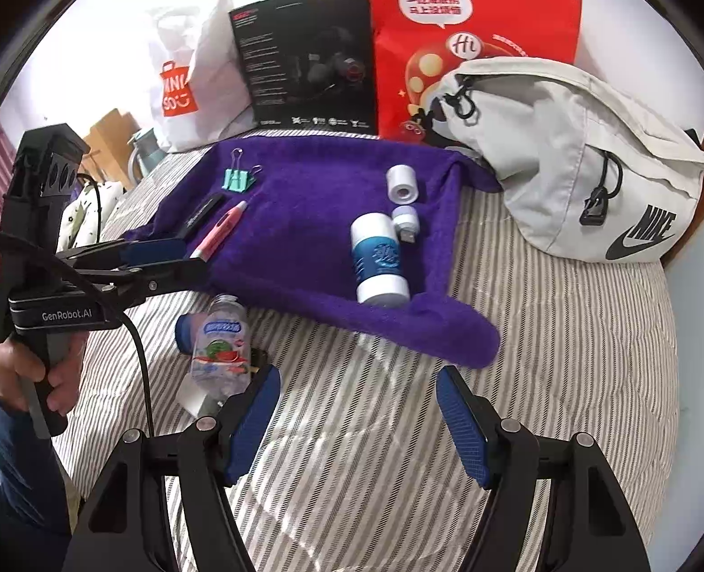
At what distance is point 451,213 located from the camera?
0.709ft

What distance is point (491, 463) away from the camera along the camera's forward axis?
5.8cm

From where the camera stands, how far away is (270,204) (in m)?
0.286

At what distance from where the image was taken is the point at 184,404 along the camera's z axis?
0.533 ft

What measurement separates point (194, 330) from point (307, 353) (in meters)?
0.098

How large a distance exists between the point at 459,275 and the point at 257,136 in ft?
1.021

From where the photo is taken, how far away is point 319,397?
18.2 cm

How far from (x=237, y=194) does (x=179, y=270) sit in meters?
0.200

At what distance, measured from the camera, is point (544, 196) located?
0.181m

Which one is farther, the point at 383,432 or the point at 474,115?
the point at 474,115

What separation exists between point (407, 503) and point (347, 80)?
0.444 m

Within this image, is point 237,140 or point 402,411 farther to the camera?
point 237,140

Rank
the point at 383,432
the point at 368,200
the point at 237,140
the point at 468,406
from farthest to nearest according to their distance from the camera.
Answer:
the point at 237,140 > the point at 368,200 > the point at 383,432 > the point at 468,406

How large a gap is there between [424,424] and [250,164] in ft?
1.182

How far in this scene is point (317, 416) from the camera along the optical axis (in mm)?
175

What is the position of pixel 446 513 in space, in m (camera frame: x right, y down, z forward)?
(0.062, 0.149, 0.128)

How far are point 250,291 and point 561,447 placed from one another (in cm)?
20.7

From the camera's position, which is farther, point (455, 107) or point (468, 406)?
point (455, 107)

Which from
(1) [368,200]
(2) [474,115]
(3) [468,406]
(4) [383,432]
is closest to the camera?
(3) [468,406]

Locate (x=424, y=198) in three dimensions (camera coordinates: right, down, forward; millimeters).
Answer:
(73, -90, 264)

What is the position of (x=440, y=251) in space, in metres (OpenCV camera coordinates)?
(0.066, -0.026, 0.198)

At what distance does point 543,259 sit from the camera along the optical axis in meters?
0.224

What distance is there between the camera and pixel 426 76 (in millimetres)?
235
